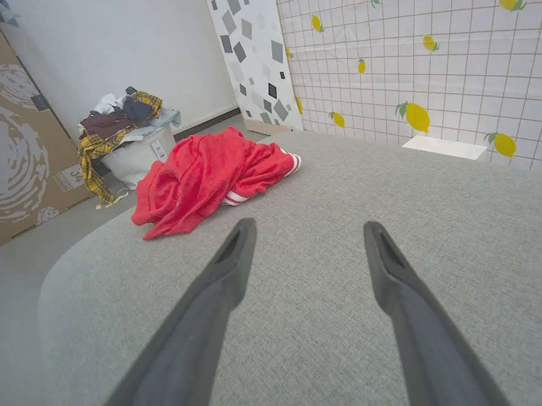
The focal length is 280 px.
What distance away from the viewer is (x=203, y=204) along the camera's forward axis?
353 millimetres

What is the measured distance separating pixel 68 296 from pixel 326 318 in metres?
0.30

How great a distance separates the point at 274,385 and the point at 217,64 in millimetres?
2162

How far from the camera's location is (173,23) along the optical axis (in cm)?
177.7

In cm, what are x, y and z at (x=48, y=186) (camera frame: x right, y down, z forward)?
(-114.7, -8.7, 153.1)

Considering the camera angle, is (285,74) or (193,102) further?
(193,102)

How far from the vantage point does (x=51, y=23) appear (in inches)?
58.63

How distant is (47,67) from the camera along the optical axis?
154.5cm

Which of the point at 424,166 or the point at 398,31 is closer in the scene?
the point at 424,166

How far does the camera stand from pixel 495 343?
0.15 meters

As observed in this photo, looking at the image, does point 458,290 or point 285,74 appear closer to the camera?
point 458,290

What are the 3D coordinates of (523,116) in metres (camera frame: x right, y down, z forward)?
(0.633, -0.218, 0.623)

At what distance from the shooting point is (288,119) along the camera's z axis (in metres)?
1.41

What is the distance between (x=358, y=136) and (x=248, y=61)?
2.350 feet

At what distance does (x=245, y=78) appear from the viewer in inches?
59.39

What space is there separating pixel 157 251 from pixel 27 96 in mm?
1540

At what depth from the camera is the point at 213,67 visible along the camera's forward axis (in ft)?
6.58

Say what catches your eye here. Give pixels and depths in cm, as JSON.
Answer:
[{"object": "garment", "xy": [202, 178], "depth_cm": 34.9}]
